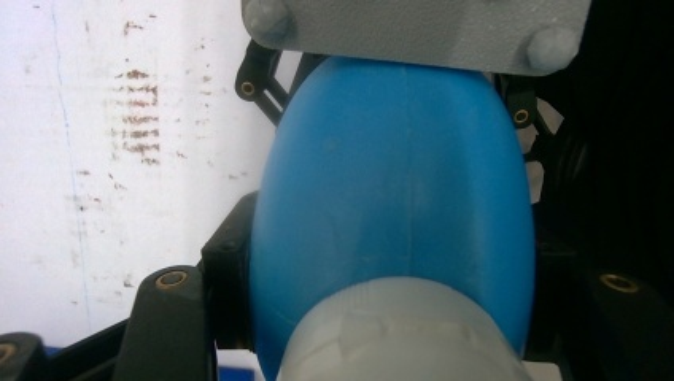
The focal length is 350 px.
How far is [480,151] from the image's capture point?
7.0 centimetres

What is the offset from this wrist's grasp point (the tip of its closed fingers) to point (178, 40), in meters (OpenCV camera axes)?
(-0.130, -0.122, 0.147)

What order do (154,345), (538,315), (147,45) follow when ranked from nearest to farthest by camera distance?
(154,345), (538,315), (147,45)

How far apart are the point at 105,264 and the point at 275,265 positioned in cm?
30.2

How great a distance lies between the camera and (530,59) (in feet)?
0.23

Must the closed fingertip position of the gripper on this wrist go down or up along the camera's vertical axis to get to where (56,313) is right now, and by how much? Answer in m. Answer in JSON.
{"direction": "down", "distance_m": 0.103}

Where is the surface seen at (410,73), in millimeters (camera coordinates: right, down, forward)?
(16, -25, 74)

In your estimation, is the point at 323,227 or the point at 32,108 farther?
the point at 32,108

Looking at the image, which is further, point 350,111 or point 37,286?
point 37,286

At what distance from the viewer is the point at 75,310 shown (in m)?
0.31

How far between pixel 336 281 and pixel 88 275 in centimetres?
32.8

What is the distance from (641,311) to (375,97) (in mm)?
63

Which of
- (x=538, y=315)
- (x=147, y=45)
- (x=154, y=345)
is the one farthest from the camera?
(x=147, y=45)

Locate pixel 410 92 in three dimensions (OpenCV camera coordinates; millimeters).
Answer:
(15, -21, 73)

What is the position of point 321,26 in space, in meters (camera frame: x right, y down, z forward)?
(-0.003, -0.034, 0.071)

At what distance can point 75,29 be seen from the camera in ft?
0.85

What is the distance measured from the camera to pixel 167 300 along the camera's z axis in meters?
0.07

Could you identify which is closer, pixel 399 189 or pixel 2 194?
pixel 399 189

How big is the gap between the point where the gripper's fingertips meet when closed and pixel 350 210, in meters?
0.05

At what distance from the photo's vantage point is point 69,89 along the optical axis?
0.27 meters

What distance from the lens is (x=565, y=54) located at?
0.224 feet

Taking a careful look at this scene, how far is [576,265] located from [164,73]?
0.942ft

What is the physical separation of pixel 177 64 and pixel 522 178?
26.7 centimetres

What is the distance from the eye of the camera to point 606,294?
6.5cm

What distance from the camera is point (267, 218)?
7.5 centimetres

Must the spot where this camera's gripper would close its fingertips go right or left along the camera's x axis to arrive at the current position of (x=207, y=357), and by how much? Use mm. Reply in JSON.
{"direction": "left", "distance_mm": 30}

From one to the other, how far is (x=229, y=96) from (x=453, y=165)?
237 millimetres
